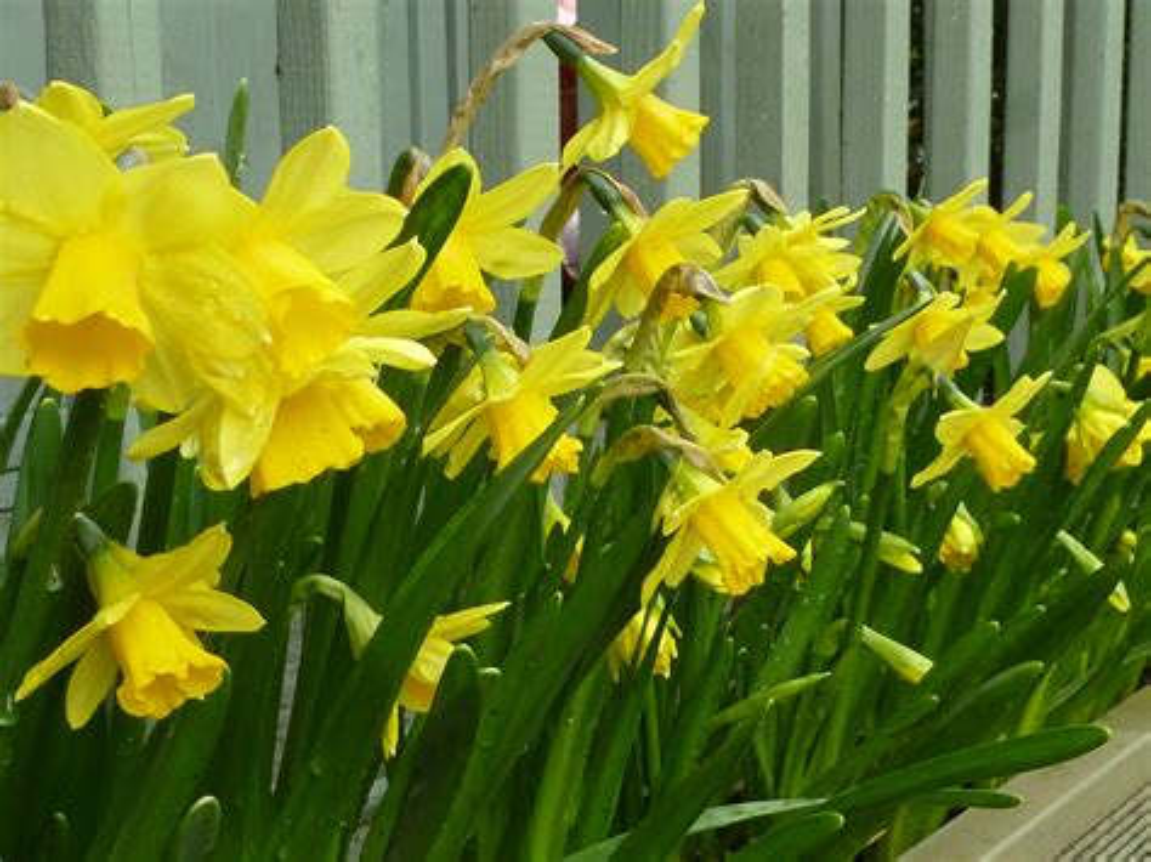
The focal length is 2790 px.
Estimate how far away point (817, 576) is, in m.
1.054
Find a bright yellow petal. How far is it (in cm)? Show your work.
Position in the image: (212, 610)
Edges: (163, 603), (263, 620)
Span in pixels = √((263 - 163)² + (620 - 603)²) = 101 px
Physical span ≈ 2.7 cm
Distance from the camera = focal length · physical span / span in pixels = 2790 · 2.7 / 101 = 74.6 cm
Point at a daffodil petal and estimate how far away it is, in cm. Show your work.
Position in the image: (91, 683)
Edges: (71, 727), (105, 639)
Span in pixels = √((105 - 71)² + (727 - 639)²) = 94 px
Physical span ≈ 2.5 cm
Distance from the camera = focal length · physical span / span in pixels = 2790 · 2.5 / 94 = 74.2 cm
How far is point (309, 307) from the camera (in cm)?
65.2
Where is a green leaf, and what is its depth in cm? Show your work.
Position in the image: (433, 222)
Edges: (392, 307), (460, 166)
Span in pixels = √((460 - 392)² + (307 - 166)²) = 157 px
Physical span ≈ 4.5 cm
Distance from the camera = focal length · physical span / span in pixels = 2790 · 4.5 / 157 = 80.0 cm
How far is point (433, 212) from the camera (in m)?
0.803
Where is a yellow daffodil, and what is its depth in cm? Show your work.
Position in the image: (146, 627)
Edges: (66, 705), (229, 547)
Span in pixels = √((229 - 66)² + (705 - 547)²) = 227 px
Physical span ≈ 6.0 cm
Distance from the camera = focal length · physical span / span in pixels = 2790 · 6.0 / 227 = 73.7 cm
